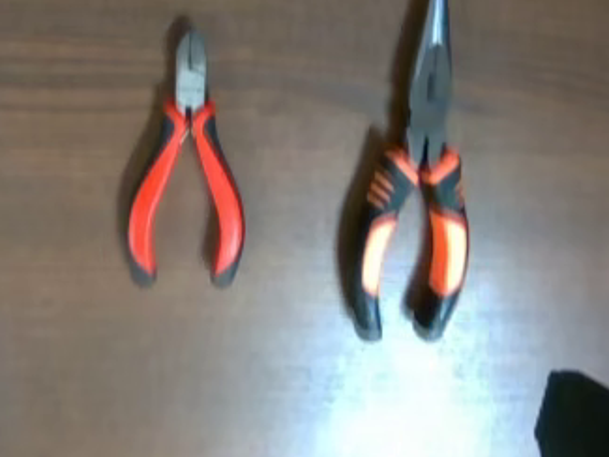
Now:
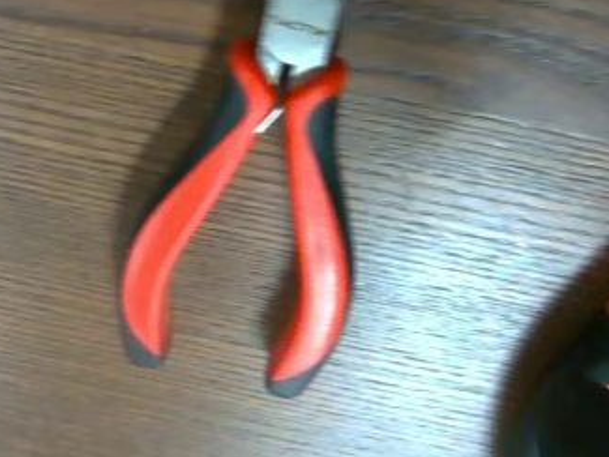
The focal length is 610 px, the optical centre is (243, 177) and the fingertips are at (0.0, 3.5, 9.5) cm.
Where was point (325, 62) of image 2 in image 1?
[204, 103]
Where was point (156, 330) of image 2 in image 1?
[149, 262]
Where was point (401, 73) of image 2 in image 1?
[239, 104]
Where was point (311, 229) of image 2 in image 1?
[215, 183]
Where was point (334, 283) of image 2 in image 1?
[235, 215]
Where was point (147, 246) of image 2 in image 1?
[136, 216]
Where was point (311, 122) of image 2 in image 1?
[205, 131]
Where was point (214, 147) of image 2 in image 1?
[161, 154]
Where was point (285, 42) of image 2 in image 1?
[186, 97]
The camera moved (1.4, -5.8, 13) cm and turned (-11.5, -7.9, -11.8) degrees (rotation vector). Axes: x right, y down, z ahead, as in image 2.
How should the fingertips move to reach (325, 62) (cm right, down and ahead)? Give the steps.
Match in image 1: (204, 103)
Lens distortion: small
Without the rotation = (204, 103) rotated by (11.5, 7.9, 11.8) degrees = (318, -24)
Disparity in y = -24 - 62 = -86 px
Pixels from centre = -24 - 177 = -201 px
Depth = (focal length × move down - pixels from centre × move ahead) / disparity = (610 × (-5.8) - (-201) × 13) / (-86) = (-3538 - (-2613)) / (-86) = -925 / (-86) = 10.8 cm
Right of the camera = (x - centre x) × depth / focal length = (325 - 243) × 10.8 / 610 = 1.5 cm
Down from the camera = (y - centre y) × depth / focal length = (62 - 177) × 10.8 / 610 = -2.0 cm
From the fingertips = (right, down, depth) - fingertips = (1.5, -2.0, 10.8) - (0.0, 3.5, 9.5) = (1.5, -5.5, 1.3) cm
Between the fingers? no
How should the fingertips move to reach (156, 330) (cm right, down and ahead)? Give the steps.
Match in image 1: (149, 262)
Lens distortion: small
Without the rotation = (149, 262) rotated by (11.5, 7.9, 11.8) degrees = (231, 127)
Disparity in y = 127 - 330 = -203 px
Pixels from centre = 127 - 177 = -50 px
Depth = (focal length × move down - pixels from centre × move ahead) / disparity = (610 × (-5.8) - (-50) × 13) / (-203) = (-3538 - (-650)) / (-203) = -2888 / (-203) = 14.2 cm
Right of the camera = (x - centre x) × depth / focal length = (156 - 243) × 14.2 / 610 = -2.0 cm
Down from the camera = (y - centre y) × depth / focal length = (330 - 177) × 14.2 / 610 = 3.6 cm
From the fingertips = (right, down, depth) - fingertips = (-2.0, 3.6, 14.2) - (0.0, 3.5, 9.5) = (-2.0, 0.1, 4.7) cm
Between the fingers? no
